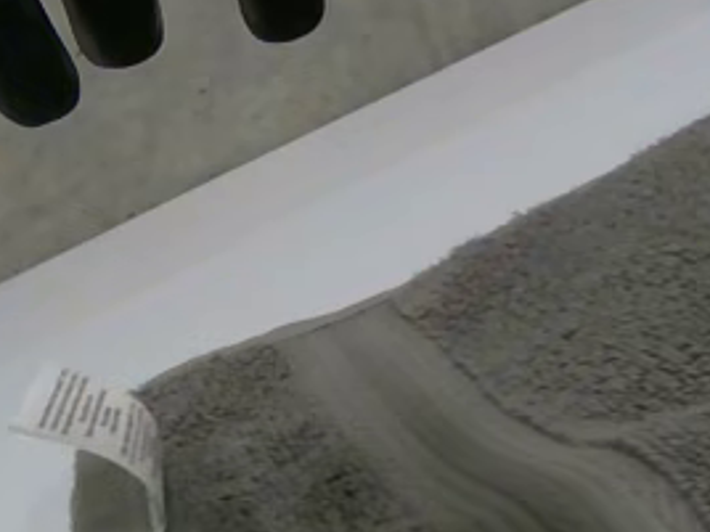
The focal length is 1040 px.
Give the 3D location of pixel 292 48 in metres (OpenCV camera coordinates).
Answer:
(-0.037, -0.132, 0.664)

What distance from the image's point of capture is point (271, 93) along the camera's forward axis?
2.187ft

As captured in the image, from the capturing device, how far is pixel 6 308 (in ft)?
1.88

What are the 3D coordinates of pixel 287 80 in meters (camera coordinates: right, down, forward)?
(-0.040, -0.113, 0.668)

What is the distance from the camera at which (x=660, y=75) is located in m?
0.49

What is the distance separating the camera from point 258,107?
0.67 m

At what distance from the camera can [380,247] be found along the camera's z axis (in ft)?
1.39

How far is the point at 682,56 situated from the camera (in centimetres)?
50.8

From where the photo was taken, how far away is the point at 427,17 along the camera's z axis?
689 millimetres

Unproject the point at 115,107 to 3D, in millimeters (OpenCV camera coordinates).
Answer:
(-139, -91, 638)

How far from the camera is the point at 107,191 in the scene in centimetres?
64.6

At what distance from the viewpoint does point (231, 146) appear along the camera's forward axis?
66.5 centimetres

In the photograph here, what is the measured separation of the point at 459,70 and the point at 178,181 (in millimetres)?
190
